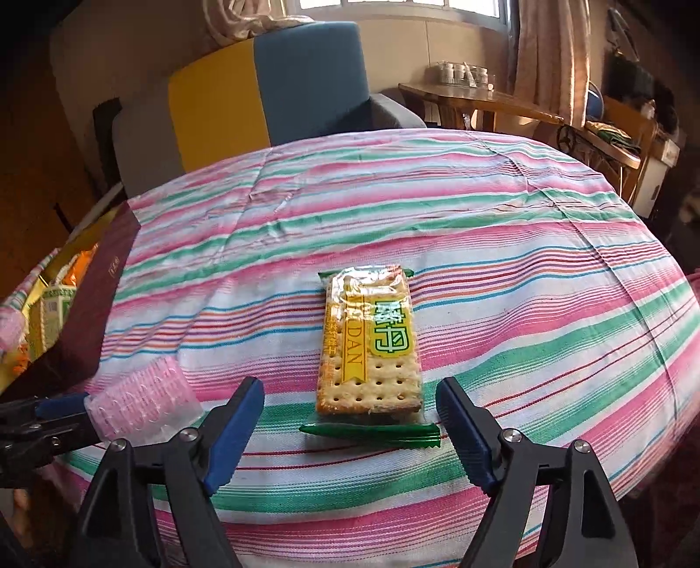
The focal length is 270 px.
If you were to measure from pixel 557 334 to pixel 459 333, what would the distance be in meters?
0.07

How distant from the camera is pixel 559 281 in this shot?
15.7cm

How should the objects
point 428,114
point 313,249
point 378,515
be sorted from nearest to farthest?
1. point 378,515
2. point 313,249
3. point 428,114

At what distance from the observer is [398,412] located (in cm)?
10.8

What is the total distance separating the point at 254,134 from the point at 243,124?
0.198ft

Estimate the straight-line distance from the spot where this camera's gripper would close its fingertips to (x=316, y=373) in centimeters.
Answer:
2.2

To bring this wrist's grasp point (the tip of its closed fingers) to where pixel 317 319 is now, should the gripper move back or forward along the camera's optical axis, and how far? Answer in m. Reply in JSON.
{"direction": "forward", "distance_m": 0.034}

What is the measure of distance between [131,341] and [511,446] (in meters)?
0.26

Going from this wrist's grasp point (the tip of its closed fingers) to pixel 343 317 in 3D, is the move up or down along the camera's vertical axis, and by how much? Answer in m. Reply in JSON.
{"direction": "up", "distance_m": 0.031}

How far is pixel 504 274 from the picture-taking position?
16.8cm

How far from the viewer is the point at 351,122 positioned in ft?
2.55

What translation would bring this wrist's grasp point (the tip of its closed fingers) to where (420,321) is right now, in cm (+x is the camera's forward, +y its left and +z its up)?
(2.3, -4.0, 2.8)

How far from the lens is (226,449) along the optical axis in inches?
2.81

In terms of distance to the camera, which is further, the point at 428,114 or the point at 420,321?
the point at 428,114

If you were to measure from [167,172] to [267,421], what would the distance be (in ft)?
3.81

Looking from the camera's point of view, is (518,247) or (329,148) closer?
(518,247)

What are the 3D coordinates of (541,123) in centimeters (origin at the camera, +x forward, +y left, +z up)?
(62.5, -71.2, 68.1)

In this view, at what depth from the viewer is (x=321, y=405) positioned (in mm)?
111

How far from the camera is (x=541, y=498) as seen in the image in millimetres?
79

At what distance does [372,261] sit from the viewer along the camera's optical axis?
0.626ft

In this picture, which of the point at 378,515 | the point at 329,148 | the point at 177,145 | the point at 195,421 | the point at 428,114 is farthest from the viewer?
the point at 428,114

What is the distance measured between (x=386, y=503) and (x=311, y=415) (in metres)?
0.06

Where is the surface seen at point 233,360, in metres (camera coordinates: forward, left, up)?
(0.150, 0.069, -0.032)

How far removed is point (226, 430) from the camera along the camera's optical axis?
74 mm

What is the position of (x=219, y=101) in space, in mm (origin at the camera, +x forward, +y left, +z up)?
(667, 463, 737)

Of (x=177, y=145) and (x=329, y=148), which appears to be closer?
(x=329, y=148)

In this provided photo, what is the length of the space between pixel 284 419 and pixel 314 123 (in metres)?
0.95
